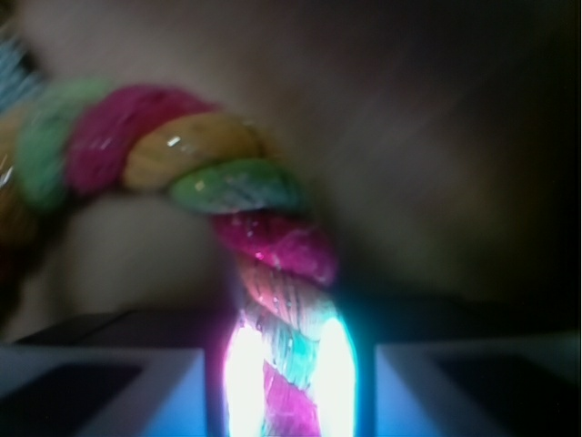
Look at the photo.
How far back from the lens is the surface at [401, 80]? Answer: 0.073 meters
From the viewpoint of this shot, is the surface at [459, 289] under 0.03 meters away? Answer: no
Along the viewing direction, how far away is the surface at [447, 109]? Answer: 0.073 meters
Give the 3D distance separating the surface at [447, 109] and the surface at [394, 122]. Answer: 0.014 meters
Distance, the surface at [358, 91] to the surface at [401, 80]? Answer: 0.011 meters
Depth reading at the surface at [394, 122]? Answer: 0.073 meters
